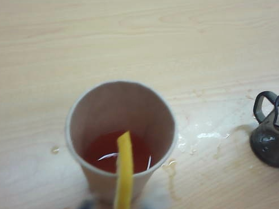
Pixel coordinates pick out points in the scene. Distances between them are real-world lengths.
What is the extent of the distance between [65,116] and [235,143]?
0.611ft

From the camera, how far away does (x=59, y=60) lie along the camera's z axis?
32.6 cm

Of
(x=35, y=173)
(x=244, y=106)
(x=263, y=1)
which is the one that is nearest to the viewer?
(x=35, y=173)

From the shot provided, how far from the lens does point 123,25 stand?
0.384 metres

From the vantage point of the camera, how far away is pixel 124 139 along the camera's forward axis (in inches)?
5.42

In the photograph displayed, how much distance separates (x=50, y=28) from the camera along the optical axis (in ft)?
1.187

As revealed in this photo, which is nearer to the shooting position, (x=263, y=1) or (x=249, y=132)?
(x=249, y=132)

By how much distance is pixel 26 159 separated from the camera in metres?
0.243

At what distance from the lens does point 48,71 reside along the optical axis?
31.3 centimetres

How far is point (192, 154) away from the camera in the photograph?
0.265 metres

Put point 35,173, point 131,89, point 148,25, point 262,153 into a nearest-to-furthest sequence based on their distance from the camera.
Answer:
1. point 131,89
2. point 35,173
3. point 262,153
4. point 148,25

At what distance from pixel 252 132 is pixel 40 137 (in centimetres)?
22.9

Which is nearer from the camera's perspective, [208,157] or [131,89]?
[131,89]

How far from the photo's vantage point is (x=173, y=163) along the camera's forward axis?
256 mm

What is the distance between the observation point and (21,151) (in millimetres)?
247

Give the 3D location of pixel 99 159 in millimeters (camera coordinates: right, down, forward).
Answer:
(-36, 49, 227)

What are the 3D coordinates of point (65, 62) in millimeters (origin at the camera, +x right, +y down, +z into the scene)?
(-94, -53, 325)

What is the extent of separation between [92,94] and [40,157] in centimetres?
10.4

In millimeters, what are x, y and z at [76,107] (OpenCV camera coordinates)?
(-43, 2, 173)

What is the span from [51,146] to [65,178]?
3.7 centimetres

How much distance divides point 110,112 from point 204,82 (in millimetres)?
170

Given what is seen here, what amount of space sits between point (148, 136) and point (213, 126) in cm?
10.4

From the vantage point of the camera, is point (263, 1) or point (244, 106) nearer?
point (244, 106)
